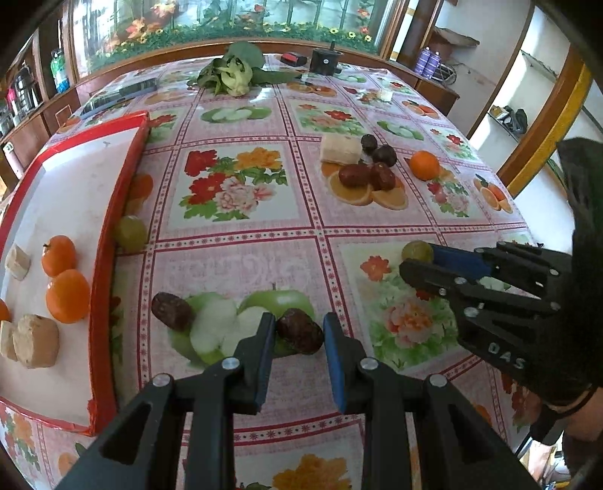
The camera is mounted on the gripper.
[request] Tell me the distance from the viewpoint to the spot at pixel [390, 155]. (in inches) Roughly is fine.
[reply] 8
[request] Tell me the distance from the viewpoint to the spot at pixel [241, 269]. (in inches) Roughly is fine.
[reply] 6
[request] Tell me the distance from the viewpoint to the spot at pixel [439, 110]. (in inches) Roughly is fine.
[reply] 45
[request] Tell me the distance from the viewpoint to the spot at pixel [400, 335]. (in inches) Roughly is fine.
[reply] 5
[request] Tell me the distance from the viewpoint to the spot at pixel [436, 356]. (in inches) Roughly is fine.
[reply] 5
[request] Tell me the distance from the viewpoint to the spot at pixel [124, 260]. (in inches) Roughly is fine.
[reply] 5
